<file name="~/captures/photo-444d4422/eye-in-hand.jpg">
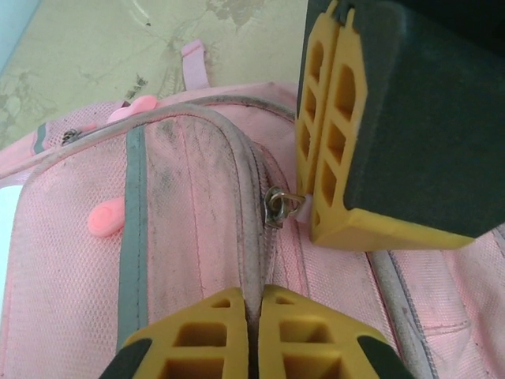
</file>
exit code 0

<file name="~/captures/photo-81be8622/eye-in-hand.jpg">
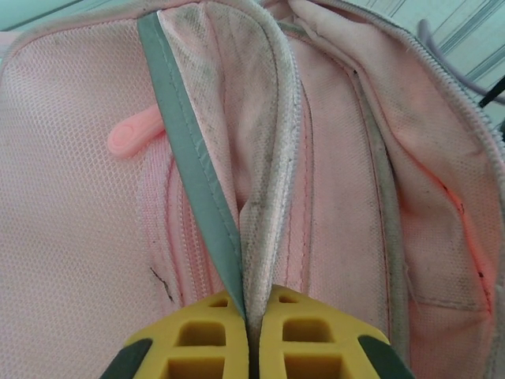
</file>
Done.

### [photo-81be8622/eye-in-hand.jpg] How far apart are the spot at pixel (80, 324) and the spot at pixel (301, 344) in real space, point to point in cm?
10.5 centimetres

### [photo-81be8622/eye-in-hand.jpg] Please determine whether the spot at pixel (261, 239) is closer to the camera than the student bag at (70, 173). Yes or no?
yes

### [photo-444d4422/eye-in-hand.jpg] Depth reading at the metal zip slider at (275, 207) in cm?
9.4 centimetres

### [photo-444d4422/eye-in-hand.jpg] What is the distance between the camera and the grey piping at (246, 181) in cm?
9.7 centimetres

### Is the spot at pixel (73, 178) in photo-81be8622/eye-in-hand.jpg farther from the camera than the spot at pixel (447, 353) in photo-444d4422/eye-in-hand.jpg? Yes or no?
yes

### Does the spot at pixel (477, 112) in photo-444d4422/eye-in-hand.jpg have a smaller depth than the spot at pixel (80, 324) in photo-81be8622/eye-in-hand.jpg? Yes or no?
yes

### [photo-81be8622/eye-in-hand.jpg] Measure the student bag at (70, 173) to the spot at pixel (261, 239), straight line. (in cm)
10.3 centimetres

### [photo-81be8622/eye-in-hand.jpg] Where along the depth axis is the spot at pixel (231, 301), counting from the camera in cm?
8.2 centimetres

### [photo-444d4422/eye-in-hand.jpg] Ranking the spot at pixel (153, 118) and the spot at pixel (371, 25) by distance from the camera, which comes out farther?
the spot at pixel (153, 118)

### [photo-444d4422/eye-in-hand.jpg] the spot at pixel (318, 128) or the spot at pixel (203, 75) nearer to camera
the spot at pixel (318, 128)

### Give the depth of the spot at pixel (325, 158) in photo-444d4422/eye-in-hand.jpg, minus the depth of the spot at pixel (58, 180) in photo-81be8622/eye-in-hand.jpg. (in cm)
-5.9 centimetres

